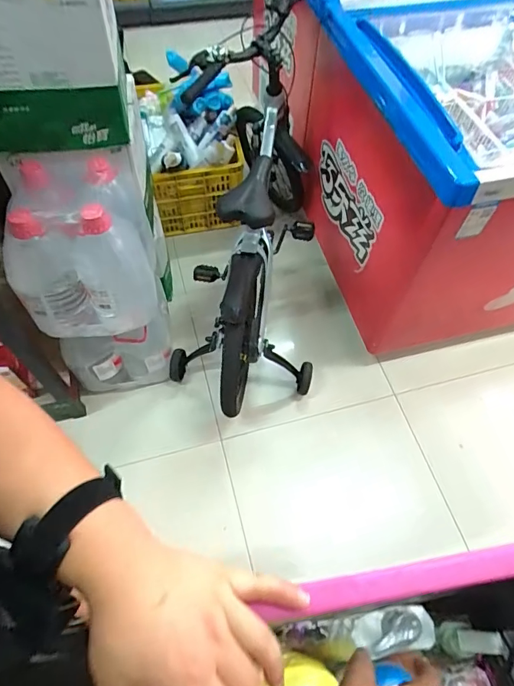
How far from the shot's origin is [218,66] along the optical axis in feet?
3.519

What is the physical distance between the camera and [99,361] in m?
1.229

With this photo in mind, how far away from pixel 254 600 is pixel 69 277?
2.749ft

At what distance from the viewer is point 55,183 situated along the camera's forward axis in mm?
936

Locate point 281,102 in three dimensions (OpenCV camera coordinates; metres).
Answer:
(0.075, -0.739, 1.309)

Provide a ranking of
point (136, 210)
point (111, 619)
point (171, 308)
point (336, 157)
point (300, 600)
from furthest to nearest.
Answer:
1. point (171, 308)
2. point (336, 157)
3. point (136, 210)
4. point (300, 600)
5. point (111, 619)

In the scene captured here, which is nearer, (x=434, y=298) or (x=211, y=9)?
(x=434, y=298)

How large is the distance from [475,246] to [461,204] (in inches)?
6.83

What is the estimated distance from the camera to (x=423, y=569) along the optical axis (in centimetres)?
34.4

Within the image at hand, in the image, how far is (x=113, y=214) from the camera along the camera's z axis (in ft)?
3.231

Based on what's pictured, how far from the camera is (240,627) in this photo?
30.2cm

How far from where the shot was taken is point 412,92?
127.1 centimetres

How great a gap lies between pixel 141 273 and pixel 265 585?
35.17 inches

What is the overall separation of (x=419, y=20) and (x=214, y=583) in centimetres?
171.9

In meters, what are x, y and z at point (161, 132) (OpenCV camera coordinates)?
(-0.347, -0.767, 1.548)

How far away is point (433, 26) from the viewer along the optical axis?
55.85 inches

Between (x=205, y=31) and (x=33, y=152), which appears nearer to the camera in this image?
(x=33, y=152)

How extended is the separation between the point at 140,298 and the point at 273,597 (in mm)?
879

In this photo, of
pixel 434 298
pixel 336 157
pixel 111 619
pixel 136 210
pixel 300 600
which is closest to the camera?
pixel 111 619

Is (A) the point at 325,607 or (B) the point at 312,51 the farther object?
(B) the point at 312,51

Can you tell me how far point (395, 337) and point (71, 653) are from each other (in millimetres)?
1199

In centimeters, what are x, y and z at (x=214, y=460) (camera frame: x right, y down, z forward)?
(-13.3, 36.5, 133.3)

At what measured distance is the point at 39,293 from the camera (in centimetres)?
96.5
